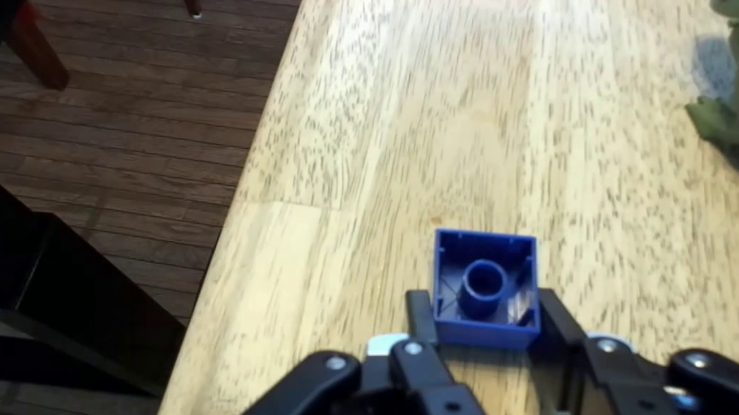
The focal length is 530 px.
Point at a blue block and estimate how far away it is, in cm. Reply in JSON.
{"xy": [486, 280], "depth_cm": 16.6}
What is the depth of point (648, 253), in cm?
18.1
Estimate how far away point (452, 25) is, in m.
0.226
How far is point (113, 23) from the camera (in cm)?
152.9
